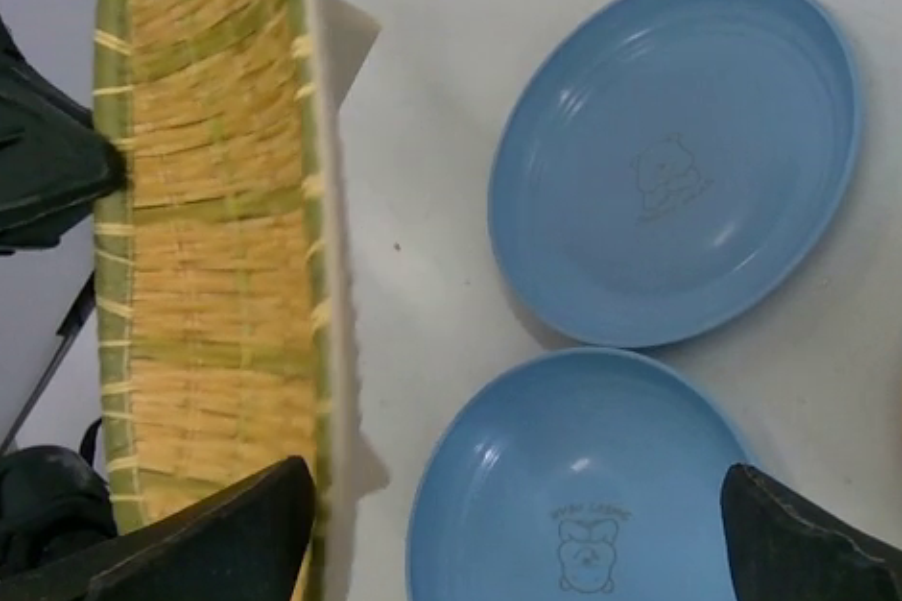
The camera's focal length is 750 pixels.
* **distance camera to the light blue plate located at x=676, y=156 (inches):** 15.2
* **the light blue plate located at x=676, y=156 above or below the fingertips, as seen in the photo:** above
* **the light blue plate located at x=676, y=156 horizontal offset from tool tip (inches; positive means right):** 2.8
